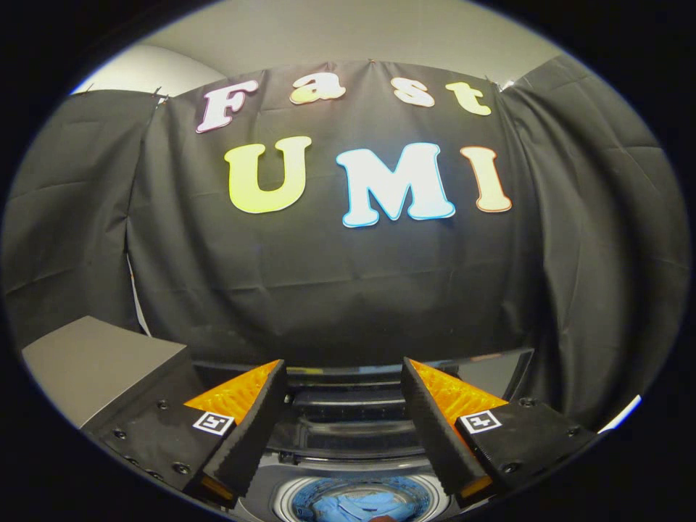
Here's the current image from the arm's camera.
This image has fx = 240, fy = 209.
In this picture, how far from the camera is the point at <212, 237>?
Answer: Depth: 745mm.
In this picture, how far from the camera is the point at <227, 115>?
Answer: Depth: 728mm.
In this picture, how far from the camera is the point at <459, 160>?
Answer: Depth: 722mm.
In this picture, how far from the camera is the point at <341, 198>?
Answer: Depth: 738mm.
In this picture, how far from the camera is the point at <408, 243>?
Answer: Depth: 722mm.
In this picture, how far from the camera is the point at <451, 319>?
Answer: Depth: 736mm.
